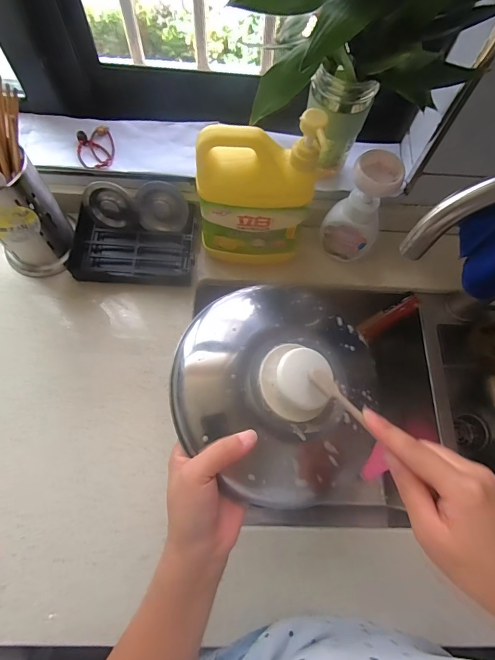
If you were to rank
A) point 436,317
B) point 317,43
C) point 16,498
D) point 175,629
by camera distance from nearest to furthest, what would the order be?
point 175,629 < point 317,43 < point 16,498 < point 436,317

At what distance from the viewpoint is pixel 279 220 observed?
49.1 cm

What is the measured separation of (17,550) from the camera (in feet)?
1.436

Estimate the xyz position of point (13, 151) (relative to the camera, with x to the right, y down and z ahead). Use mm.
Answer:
(-288, -220, 454)

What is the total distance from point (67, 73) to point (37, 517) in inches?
24.52

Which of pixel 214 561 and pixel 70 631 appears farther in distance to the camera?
pixel 70 631

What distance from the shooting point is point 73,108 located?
0.584 m

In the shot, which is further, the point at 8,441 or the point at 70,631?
the point at 8,441

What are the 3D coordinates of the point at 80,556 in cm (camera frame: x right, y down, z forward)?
(-20.6, 27.8, 45.3)

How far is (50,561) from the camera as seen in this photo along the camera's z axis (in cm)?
44.4

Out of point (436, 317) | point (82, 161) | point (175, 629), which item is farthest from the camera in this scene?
point (436, 317)

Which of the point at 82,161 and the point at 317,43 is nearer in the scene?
the point at 317,43

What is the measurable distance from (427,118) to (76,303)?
23.62 inches

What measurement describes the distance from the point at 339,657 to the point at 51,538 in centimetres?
37.6

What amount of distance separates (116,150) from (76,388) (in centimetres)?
36.8

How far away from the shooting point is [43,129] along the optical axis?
0.584m

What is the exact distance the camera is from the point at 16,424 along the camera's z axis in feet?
1.641

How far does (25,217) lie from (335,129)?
42.5cm

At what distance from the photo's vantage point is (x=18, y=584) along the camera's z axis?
17.01 inches

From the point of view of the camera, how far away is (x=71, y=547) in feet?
1.492

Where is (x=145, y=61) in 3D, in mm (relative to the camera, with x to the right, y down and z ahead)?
(-183, -483, 662)

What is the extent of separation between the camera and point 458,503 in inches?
9.09

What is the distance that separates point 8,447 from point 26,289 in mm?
242
